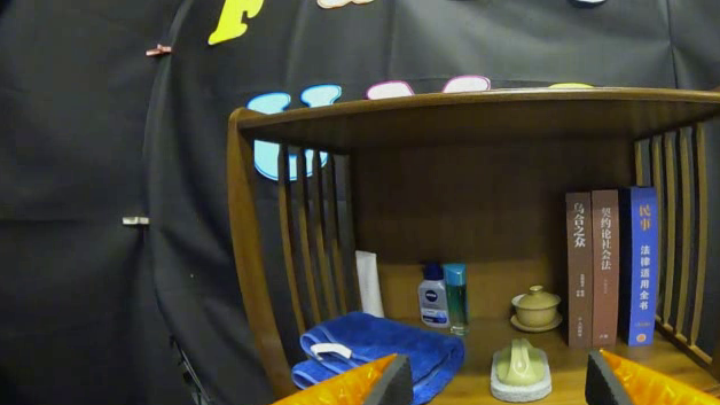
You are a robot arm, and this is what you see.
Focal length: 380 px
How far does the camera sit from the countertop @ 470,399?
The depth is 0.375 m.

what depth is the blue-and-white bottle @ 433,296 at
Roughly 0.624 m.

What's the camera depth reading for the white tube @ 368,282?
The white tube @ 368,282 sits about 0.632 m away.

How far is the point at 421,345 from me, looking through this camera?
0.445 m.

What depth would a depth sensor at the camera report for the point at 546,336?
Depth: 0.505 m.

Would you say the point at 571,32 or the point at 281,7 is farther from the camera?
The point at 281,7.

